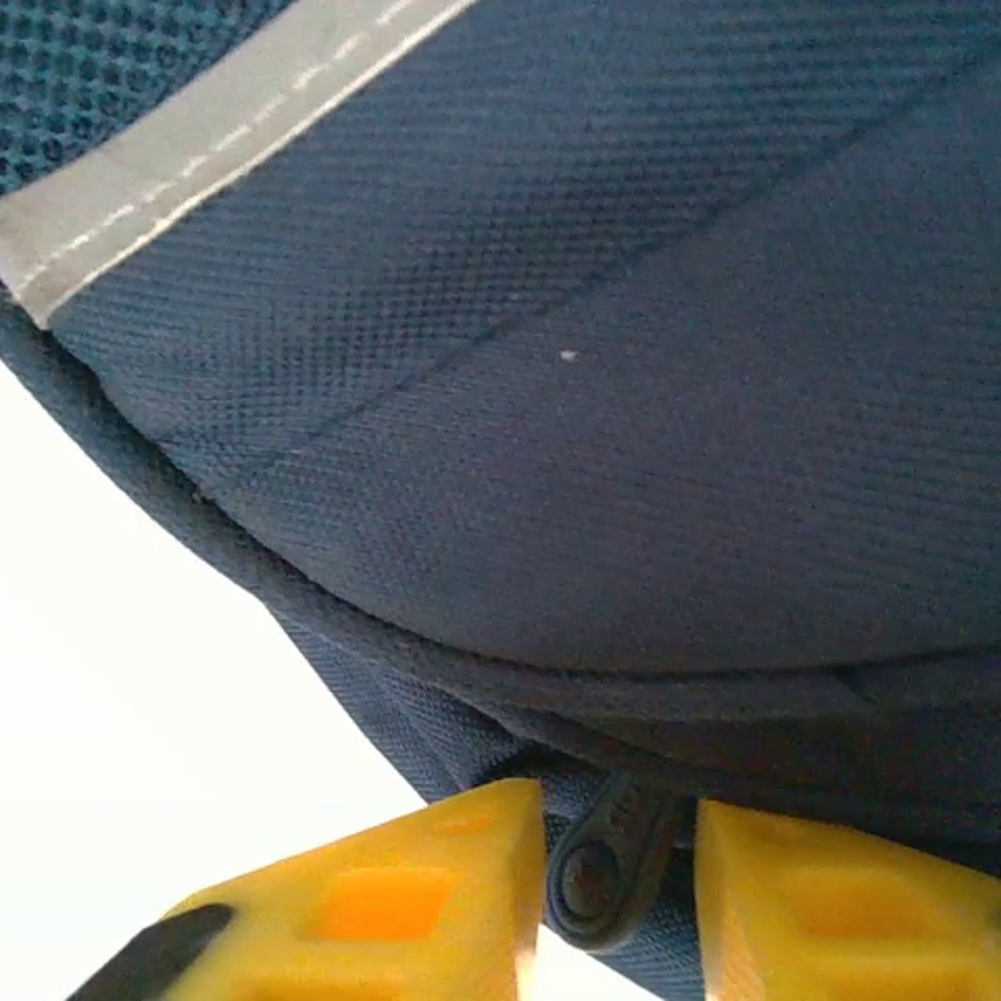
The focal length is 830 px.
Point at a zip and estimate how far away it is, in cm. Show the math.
Position in the image: (609, 860)
Edges: (574, 946), (642, 784)
Size in pixels = √((642 − 574)² + (946 − 784)²) = 176 px
Actual size ≈ 1.7 cm
Distance from the camera = focal length × actual size / size in pixels = 830 × 1.7 / 176 = 8.0 cm
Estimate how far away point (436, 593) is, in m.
0.079
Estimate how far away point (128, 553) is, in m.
0.164
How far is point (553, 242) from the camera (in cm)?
6.0
